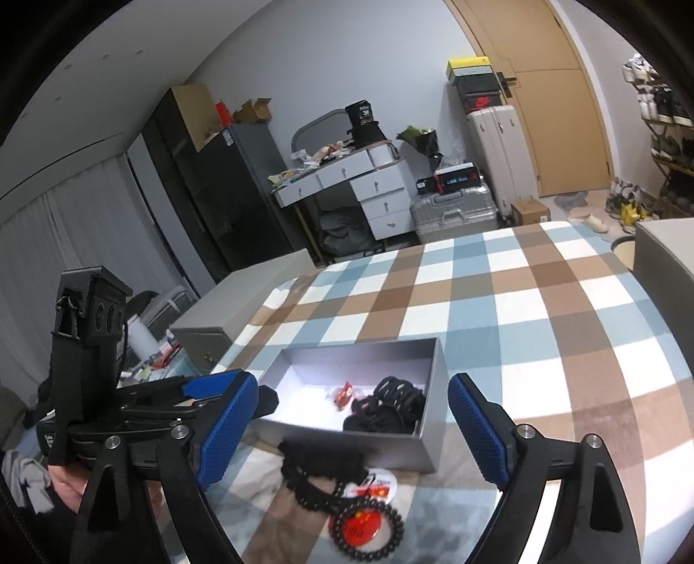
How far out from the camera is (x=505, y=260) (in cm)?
37.7

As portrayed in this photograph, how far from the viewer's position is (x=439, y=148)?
167.4cm

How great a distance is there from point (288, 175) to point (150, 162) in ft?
6.158

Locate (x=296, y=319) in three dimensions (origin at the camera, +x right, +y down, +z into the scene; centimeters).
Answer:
(-11.2, 3.4, 50.1)

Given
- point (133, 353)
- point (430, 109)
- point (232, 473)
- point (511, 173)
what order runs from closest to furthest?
1. point (232, 473)
2. point (133, 353)
3. point (511, 173)
4. point (430, 109)

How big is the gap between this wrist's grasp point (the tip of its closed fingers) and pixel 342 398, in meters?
0.153

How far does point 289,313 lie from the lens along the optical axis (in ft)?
1.754

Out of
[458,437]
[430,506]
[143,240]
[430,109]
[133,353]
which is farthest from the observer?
[143,240]

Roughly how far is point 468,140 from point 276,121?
1.628 m

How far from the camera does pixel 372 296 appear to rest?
45.6cm

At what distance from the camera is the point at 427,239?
143.7 cm

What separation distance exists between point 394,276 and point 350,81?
1967 millimetres

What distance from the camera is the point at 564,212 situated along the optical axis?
126.2 centimetres

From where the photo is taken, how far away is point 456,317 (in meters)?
0.321

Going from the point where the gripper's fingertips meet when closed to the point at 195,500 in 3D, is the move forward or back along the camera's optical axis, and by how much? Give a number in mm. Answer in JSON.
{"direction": "back", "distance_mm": 87}

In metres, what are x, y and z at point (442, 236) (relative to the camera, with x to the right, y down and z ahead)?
(0.485, -0.359, 1.394)

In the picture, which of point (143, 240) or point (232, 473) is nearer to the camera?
point (232, 473)

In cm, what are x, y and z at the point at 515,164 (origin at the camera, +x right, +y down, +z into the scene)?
(92.0, -78.2, 117.7)

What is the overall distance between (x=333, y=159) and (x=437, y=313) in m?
1.658

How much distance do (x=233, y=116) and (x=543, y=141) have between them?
2606mm

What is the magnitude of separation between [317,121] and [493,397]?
7.284 feet

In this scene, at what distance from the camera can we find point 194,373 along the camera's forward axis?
83.8cm

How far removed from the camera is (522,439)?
0.063 metres

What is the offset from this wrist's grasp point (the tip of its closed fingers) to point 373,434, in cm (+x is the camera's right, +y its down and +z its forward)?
(1.1, 4.9, 2.9)

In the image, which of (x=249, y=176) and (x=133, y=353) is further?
(x=249, y=176)

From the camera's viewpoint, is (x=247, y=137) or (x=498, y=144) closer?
(x=498, y=144)

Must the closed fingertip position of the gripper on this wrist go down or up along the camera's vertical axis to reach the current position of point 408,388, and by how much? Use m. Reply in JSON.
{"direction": "down", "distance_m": 0.033}
